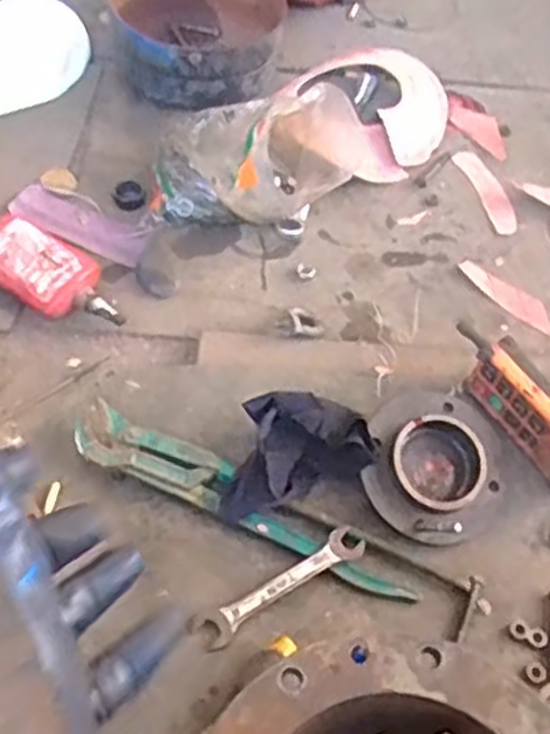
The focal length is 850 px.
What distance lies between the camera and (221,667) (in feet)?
2.484

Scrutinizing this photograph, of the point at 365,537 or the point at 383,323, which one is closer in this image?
the point at 365,537

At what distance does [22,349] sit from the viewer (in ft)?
3.193

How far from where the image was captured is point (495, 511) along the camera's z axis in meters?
0.856

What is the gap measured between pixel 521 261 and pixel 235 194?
36.9 centimetres

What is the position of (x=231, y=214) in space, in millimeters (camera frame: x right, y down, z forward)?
(-56, -194, 1079)

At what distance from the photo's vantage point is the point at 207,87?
115.1 cm

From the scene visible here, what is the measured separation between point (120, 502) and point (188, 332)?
0.228 m

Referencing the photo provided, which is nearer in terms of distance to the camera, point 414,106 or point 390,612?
point 390,612

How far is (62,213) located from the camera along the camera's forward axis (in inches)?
42.86

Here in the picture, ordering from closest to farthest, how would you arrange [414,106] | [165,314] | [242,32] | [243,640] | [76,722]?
[76,722], [243,640], [165,314], [414,106], [242,32]

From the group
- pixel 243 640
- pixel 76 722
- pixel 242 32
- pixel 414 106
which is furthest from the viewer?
pixel 242 32

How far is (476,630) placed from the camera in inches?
31.28

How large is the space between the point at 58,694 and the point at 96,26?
1.244m

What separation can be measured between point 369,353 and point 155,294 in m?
0.264

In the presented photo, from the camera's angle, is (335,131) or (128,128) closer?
(335,131)

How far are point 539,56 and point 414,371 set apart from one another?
2.235ft

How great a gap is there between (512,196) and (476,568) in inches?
20.82

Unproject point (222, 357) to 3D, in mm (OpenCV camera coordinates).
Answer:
(-58, -11, 955)

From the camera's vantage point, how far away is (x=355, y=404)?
0.920 meters

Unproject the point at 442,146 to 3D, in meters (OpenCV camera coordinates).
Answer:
(0.234, -0.309, 1.183)

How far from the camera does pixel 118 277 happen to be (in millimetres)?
1022

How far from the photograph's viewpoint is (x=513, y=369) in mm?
878
